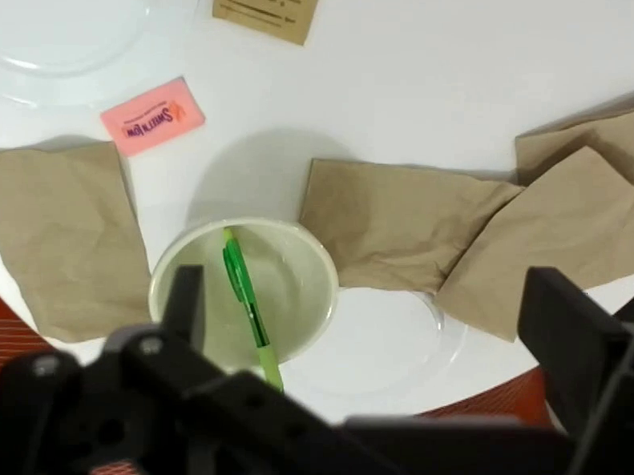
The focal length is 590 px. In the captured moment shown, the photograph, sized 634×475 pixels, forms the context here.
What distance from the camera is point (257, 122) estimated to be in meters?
0.403

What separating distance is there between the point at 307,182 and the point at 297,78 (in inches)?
3.09

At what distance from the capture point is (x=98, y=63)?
359 millimetres

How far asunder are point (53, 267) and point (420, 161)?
0.937 ft

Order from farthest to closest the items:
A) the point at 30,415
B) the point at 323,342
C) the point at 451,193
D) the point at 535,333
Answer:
1. the point at 323,342
2. the point at 451,193
3. the point at 535,333
4. the point at 30,415

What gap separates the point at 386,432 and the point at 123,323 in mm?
401

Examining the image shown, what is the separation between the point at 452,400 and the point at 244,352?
0.781 feet

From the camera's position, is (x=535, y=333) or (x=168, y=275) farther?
(x=168, y=275)

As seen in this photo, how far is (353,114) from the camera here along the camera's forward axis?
0.413 meters

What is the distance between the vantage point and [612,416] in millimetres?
94

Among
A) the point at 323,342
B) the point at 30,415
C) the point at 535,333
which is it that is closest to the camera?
the point at 30,415

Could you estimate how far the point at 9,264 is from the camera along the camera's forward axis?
417mm

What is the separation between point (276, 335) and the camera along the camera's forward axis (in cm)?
44.9

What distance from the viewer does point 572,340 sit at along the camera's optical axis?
0.142 meters

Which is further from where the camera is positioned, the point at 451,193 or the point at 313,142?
the point at 451,193

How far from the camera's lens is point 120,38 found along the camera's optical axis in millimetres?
353

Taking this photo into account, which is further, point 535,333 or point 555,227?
point 555,227

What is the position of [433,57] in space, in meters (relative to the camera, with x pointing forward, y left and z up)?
(0.403, -0.077, 0.121)

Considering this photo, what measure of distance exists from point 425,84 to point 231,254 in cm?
18.2

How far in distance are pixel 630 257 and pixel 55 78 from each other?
0.458 m

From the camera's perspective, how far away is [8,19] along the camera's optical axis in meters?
0.334

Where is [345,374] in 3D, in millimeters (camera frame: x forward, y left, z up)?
(542, -24, -124)

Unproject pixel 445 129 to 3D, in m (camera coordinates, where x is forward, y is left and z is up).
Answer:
(0.433, -0.091, 0.078)
